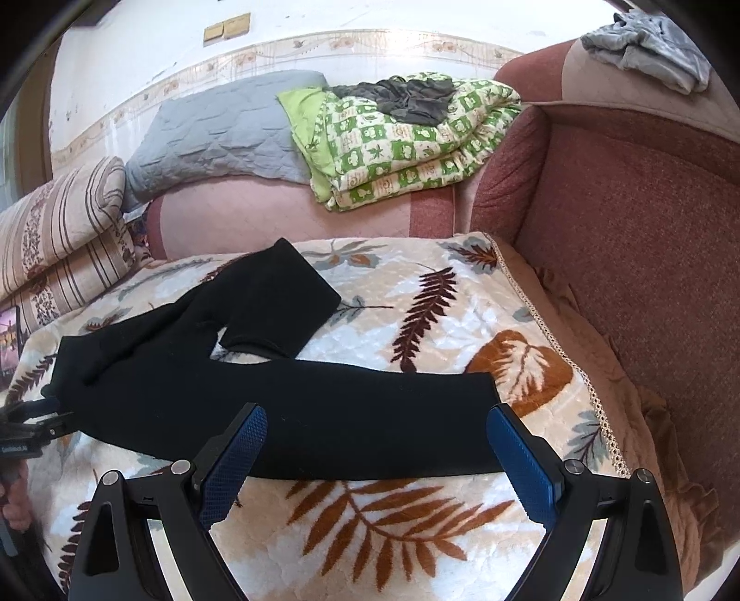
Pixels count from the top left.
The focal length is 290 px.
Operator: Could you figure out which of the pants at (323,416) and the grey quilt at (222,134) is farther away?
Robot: grey quilt
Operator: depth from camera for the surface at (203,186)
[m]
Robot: 0.536
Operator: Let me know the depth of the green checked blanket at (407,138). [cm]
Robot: 42.8
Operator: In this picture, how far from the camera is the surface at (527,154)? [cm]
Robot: 46.4
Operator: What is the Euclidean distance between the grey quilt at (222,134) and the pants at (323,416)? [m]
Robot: 0.626
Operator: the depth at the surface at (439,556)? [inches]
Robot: 5.6
